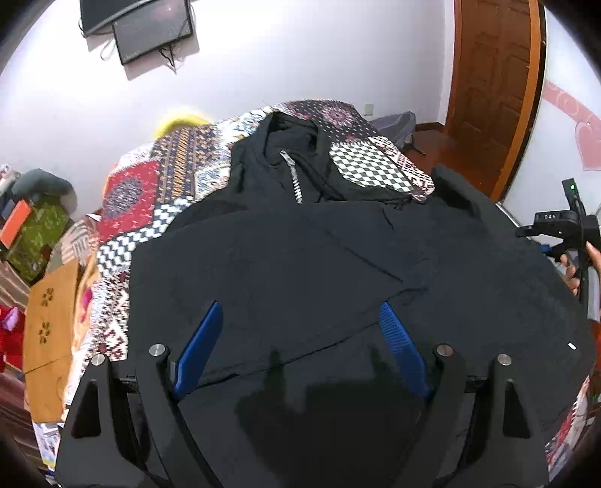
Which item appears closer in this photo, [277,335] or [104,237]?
[277,335]

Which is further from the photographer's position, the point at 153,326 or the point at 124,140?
the point at 124,140

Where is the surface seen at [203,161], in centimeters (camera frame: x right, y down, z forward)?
(-22.3, -18.4, 47.1)

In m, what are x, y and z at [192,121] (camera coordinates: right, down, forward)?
(-0.615, -0.684, 1.073)

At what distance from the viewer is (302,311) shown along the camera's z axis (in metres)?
0.24

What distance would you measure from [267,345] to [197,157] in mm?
464

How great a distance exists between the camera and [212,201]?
1.005ft

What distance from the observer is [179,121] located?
104.1cm

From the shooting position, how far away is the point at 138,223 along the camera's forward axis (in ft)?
1.20

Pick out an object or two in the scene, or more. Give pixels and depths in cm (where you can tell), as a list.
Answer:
- screen [149, 33]
- patchwork bedspread [127, 194]: 39.4 cm
- orange cloth [49, 331]
- wooden door [492, 87]
- black zip-up jacket [300, 244]: 28.8 cm

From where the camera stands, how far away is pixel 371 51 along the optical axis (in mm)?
1086

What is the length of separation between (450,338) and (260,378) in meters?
0.20

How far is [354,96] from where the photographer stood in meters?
1.33

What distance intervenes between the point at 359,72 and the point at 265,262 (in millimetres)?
1539

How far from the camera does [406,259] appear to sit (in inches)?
10.76

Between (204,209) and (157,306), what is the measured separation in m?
0.15

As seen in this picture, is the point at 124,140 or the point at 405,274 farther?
the point at 124,140

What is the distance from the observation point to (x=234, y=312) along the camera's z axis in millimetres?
235
